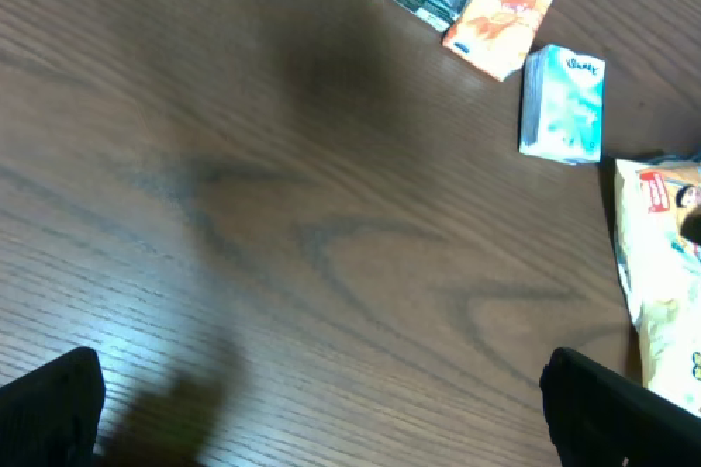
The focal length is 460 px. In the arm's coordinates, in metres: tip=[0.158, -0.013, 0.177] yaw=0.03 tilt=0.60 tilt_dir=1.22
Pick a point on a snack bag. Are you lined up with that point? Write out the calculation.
Snack bag: pixel (696, 303)
Spot straight below the gripper: (239, 298)
Offset right in the picture ≈ 0.332 m
Offset up in the picture ≈ -0.007 m
Picture right, in the arm's axes = (cos(yaw), sin(yaw)) = (cos(0.03), sin(0.03)) = (1.000, 0.030)
Picture up, in the arm's axes = (-sin(yaw), cos(yaw)) = (-0.030, 1.000)
Move = offset right · picture right + offset up · picture up = 0.332 · (1.000, 0.030) + (-0.007) · (-0.030, 1.000) = (0.332, 0.003) m
Target = tip + move = (0.158, -0.013) + (0.332, 0.003) = (0.490, -0.010) m
Length of the move = √(0.332² + 0.003²) = 0.332 m
Lined up (within 0.02 m)? 0.332 ≥ 0.02, so no
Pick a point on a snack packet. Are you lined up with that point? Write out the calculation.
Snack packet: pixel (491, 33)
Spot straight below the gripper: (239, 298)
Offset right in the picture ≈ 0.158 m
Offset up in the picture ≈ 0.173 m
Picture right, in the arm's axes = (cos(yaw), sin(yaw)) = (cos(0.03), sin(0.03)) = (1.000, 0.030)
Picture up, in the arm's axes = (-sin(yaw), cos(yaw)) = (-0.030, 1.000)
Move = offset right · picture right + offset up · picture up = 0.158 · (1.000, 0.030) + 0.173 · (-0.030, 1.000) = (0.153, 0.178) m
Target = tip + move = (0.158, -0.013) + (0.153, 0.178) = (0.311, 0.165) m
Length of the move = √(0.153² + 0.178²) = 0.235 m
Lined up (within 0.02 m)? 0.235 ≥ 0.02, so no
